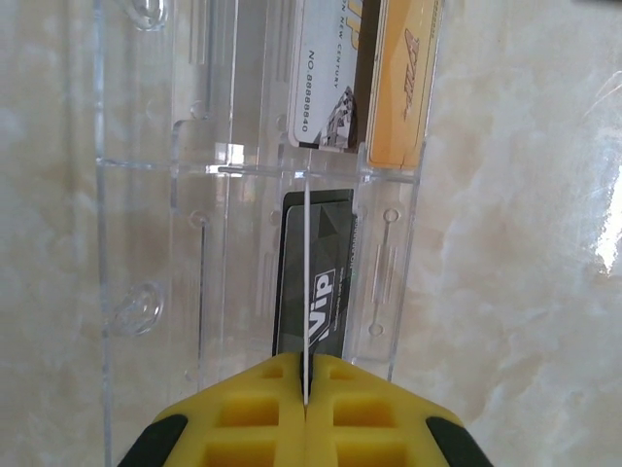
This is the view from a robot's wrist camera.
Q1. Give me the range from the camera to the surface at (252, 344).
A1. 21.7cm.

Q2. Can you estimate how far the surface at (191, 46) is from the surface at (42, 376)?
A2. 22.3cm.

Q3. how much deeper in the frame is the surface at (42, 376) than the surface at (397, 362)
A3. 3.7cm.

